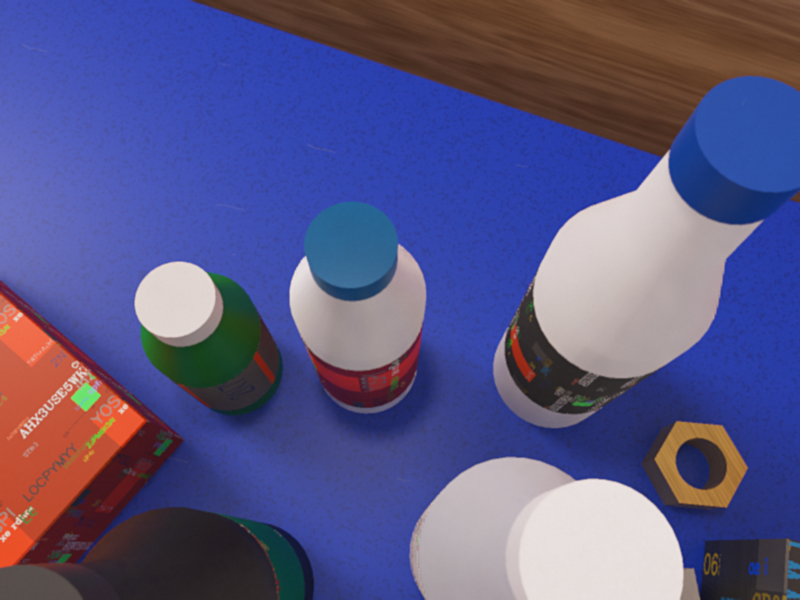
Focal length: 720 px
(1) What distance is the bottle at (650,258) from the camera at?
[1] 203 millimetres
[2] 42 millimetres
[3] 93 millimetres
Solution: 1
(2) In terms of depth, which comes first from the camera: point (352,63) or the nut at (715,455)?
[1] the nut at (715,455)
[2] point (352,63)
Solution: 1
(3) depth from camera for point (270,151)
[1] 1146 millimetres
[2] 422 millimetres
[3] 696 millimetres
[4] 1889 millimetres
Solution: 2
